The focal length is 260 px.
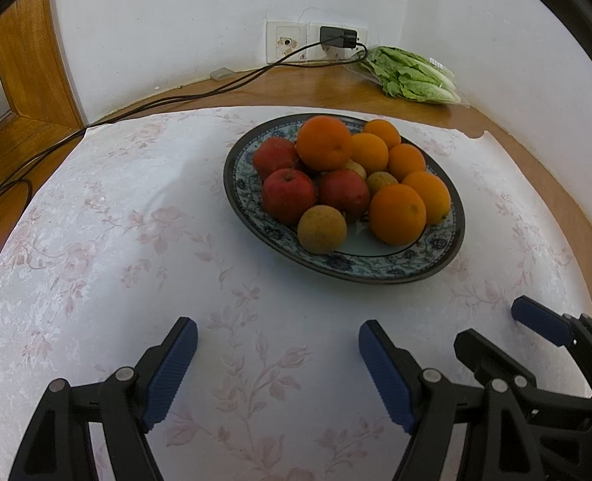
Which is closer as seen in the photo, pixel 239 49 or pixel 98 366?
pixel 98 366

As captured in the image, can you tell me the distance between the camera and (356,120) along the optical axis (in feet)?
0.739

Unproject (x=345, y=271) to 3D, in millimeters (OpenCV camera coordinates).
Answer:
(25, 16, 128)

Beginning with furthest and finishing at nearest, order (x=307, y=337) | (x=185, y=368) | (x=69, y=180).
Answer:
(x=69, y=180)
(x=307, y=337)
(x=185, y=368)

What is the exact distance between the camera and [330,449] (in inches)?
3.42

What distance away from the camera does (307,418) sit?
9.6cm

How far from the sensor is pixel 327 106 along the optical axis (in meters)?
0.301

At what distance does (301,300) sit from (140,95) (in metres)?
0.398

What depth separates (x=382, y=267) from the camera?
5.43 inches

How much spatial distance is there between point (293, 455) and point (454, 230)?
165mm

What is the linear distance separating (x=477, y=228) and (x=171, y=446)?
0.841ft

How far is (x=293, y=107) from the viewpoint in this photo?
286mm

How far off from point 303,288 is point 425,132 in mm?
270

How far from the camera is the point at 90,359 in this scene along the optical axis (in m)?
0.094

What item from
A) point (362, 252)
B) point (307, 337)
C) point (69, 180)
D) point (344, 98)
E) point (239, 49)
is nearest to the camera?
point (307, 337)

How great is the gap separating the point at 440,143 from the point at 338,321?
266 millimetres

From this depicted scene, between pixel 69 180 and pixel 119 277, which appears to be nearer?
pixel 119 277

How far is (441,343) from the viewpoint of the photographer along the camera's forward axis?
12.2cm

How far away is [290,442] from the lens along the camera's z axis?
0.289 ft

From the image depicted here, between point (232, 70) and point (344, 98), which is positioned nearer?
point (344, 98)

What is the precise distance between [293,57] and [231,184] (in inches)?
16.14

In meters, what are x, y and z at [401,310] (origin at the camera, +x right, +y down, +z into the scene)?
(0.060, 0.039, 0.133)

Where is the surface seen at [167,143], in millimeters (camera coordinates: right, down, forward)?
(-123, -97, 217)
